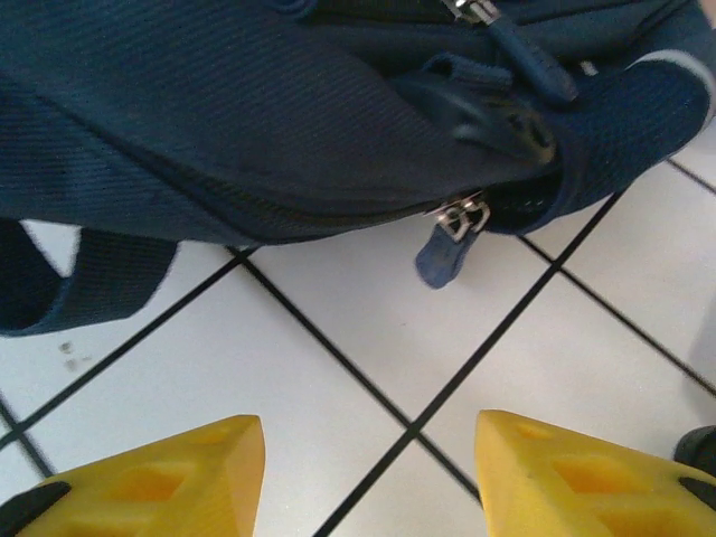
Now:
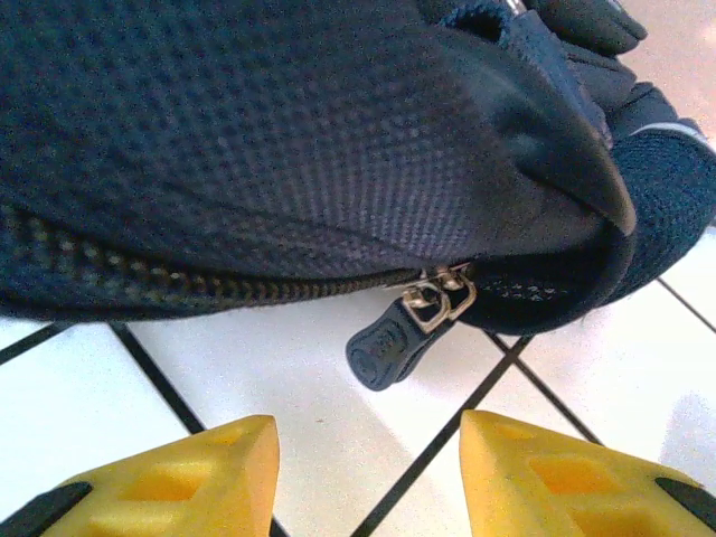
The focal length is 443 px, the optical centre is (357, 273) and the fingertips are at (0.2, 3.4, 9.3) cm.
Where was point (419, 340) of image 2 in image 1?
[455, 247]
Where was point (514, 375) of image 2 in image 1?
[560, 281]
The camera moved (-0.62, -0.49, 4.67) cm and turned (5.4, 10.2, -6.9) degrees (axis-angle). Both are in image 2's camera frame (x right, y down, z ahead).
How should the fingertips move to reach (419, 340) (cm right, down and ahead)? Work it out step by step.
In image 1: (455, 247)
Lens distortion: small
With the camera's turn undone = (455, 247) rotated by (-5.4, -10.2, 6.9) degrees = (375, 296)
Parallax in x = 375 - 419 = -44 px
Pixels from centre = 375 - 357 = 18 px
Depth = (focal length * move right - pixels from centre * move ahead) / parallax = (443 * (-0.62) - 18 * 4.67) / (-44) = (-274.66 - 84.06) / (-44) = -358.72 / (-44) = 8.2 cm
Right of the camera = (x - centre x) * depth / focal length = (419 - 357) * 8.2 / 443 = 1.1 cm
Down from the camera = (y - centre y) * depth / focal length = (340 - 273) * 8.2 / 443 = 1.2 cm
From the fingertips = (right, down, depth) - fingertips = (1.1, 1.2, 8.2) - (0.2, 3.4, 9.3) = (0.9, -2.2, -1.1) cm
Is that point where the fingertips would close? no
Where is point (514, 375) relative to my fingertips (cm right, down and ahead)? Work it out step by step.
In image 1: (560, 281)
Lens distortion: small
With the camera's turn undone = (560, 281) rotated by (-5.4, -10.2, 6.9) degrees = (468, 340)
Parallax in x = 468 - 514 = -46 px
Pixels from centre = 468 - 357 = 111 px
Depth = (focal length * move right - pixels from centre * move ahead) / parallax = (443 * (-0.62) - 111 * 4.67) / (-46) = (-274.66 - 518.37) / (-46) = -793.03 / (-46) = 17.2 cm
Right of the camera = (x - centre x) * depth / focal length = (514 - 357) * 17.2 / 443 = 6.1 cm
Down from the camera = (y - centre y) * depth / focal length = (375 - 273) * 17.2 / 443 = 4.0 cm
From the fingertips = (right, down, depth) - fingertips = (6.1, 4.0, 17.2) - (0.2, 3.4, 9.3) = (5.9, 0.6, 7.9) cm
Is that point where the fingertips would close? no
